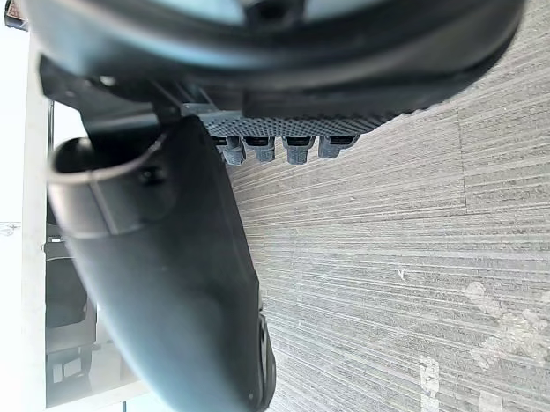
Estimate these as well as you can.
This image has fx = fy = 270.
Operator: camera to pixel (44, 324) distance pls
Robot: 76.7 centimeters
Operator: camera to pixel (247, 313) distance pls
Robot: 6.6 centimeters
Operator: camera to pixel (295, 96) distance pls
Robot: 6.2 centimeters
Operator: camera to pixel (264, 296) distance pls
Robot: 108.3 centimeters
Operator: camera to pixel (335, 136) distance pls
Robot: 12.0 centimeters
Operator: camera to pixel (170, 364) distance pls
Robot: 6.3 centimeters
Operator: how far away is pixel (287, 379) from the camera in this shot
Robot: 96.2 centimeters
